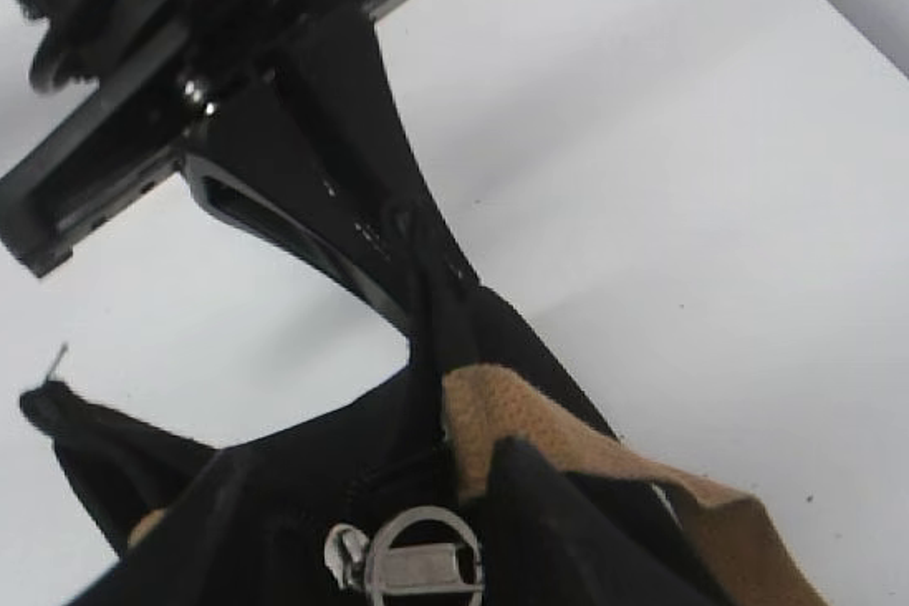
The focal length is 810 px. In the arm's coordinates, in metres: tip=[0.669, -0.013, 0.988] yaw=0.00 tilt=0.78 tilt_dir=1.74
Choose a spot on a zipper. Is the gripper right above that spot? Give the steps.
Zipper: pixel (413, 572)
Where the gripper would land: (396, 529)
Gap right in the picture ≈ 0.003 m
Gap up in the picture ≈ -0.007 m
Picture right, in the arm's axes = (cos(yaw), sin(yaw)) = (cos(0.00), sin(0.00)) = (1.000, 0.000)
Picture up, in the arm's axes = (-sin(yaw), cos(yaw)) = (0.000, 1.000)
Move = gap right × picture right + gap up × picture up = 0.003 × (1.000, 0.000) + (-0.007) × (0.000, 1.000) = (0.003, -0.007) m
New position = tip + move = (0.669, -0.013) + (0.003, -0.007) = (0.672, -0.020) m
Distance to move = √(0.003² + (-0.007)²) = 0.008 m
Lined up (within 0.02 m)? 0.008 < 0.02, so yes
